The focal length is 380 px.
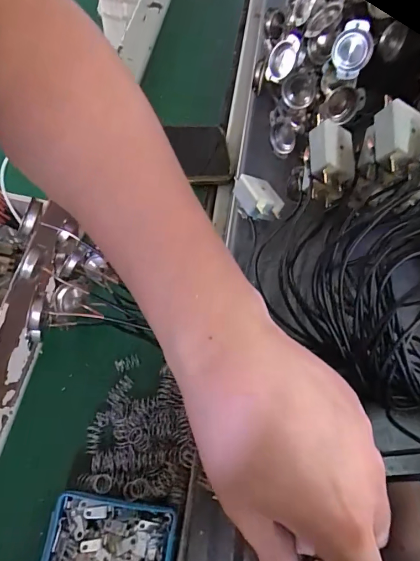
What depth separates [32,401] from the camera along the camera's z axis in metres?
0.27

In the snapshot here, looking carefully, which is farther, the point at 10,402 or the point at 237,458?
the point at 10,402

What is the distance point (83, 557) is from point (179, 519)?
0.189 feet

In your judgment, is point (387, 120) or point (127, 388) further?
point (127, 388)

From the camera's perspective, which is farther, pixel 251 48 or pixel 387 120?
pixel 251 48

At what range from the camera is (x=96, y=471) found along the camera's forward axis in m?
0.24

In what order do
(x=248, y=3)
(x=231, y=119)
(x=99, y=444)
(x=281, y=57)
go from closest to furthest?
(x=99, y=444) < (x=281, y=57) < (x=231, y=119) < (x=248, y=3)

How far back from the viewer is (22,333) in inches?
11.39

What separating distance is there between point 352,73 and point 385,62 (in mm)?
43

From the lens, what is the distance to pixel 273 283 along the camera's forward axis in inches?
12.51

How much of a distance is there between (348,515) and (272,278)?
0.20m

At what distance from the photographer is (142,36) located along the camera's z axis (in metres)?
0.73

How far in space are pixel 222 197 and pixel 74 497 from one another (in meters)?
0.28

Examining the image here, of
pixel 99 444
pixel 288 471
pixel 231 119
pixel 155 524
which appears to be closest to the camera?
pixel 288 471

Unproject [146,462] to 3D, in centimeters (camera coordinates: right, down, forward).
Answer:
(-4.1, 11.7, 24.5)

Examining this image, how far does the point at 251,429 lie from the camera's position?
0.493 feet

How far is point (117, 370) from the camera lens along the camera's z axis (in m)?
0.28

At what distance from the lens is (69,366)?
284 millimetres

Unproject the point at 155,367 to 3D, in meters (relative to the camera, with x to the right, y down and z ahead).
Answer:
(-0.041, 0.065, 0.286)

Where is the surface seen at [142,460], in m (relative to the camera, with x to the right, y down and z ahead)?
(-0.044, 0.116, 0.247)

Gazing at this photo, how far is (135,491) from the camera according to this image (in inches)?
9.17

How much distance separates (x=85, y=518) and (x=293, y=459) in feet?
0.50

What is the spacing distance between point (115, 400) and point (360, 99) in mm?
296
